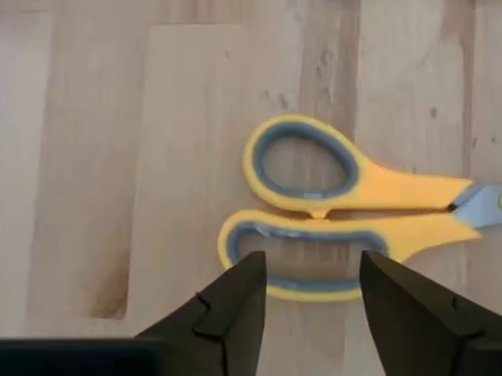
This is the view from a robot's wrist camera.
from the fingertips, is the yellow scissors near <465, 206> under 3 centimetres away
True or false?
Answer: False
